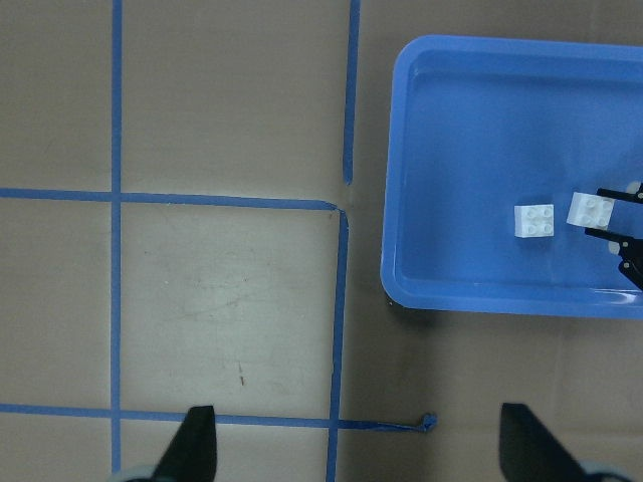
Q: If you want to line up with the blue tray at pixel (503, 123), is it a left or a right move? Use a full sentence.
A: With respect to the fingers, the blue tray at pixel (503, 123) is located on the right.
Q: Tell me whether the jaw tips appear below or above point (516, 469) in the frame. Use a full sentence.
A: In the frame, the jaw tips are above point (516, 469).
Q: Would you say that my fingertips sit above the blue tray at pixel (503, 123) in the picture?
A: No.
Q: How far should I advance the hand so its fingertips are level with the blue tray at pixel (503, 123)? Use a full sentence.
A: Along the gripper's pointing direction, the blue tray at pixel (503, 123) lies ahead of the fingertips by 13.1 inches.
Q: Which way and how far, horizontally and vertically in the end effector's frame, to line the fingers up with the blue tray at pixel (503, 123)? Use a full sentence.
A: Aligning the claw with the blue tray at pixel (503, 123) in the gripper's frame takes 6.8 inches to the right and 5.8 inches up.
